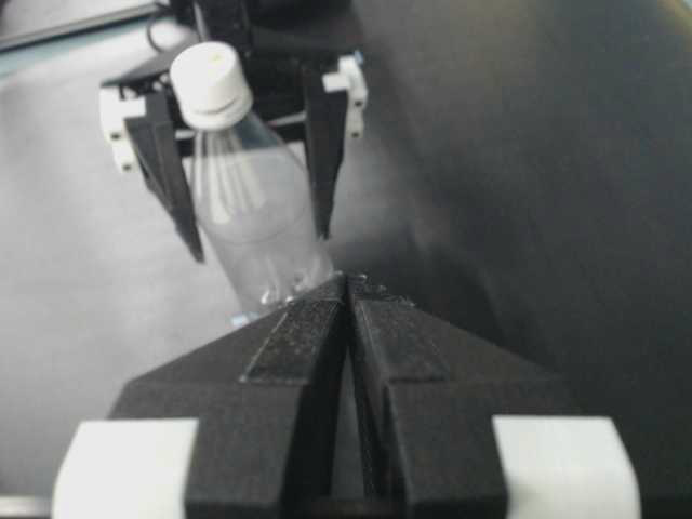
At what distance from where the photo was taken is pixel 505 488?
7.5cm

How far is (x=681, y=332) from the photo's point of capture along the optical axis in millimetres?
420

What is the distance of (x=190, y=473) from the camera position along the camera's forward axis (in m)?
0.078

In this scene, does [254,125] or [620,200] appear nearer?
[254,125]

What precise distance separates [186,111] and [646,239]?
12.19 inches

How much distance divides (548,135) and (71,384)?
15.64 inches

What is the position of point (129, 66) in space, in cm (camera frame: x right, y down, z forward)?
(-21.6, -20.6, 71.3)

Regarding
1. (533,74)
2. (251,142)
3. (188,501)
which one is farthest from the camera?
(533,74)

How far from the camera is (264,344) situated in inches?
4.11

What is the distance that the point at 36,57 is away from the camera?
0.757m

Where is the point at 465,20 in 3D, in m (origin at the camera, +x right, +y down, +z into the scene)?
(0.116, -0.234, 0.658)

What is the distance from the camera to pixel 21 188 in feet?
2.046

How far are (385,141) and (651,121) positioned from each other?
0.204 meters

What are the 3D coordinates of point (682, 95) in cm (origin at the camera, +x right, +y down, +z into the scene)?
(26.4, -13.5, 54.4)

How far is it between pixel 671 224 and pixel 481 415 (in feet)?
1.455

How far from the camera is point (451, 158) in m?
0.550

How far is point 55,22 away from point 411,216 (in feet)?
1.700

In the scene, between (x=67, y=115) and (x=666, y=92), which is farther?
(x=67, y=115)

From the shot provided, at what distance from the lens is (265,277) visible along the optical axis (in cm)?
42.8

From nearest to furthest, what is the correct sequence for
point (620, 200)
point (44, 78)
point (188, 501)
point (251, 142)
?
point (188, 501) → point (251, 142) → point (620, 200) → point (44, 78)

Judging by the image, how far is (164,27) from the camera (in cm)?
73.5

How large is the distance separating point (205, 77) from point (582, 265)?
0.275 m

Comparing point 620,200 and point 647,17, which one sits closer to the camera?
point 620,200
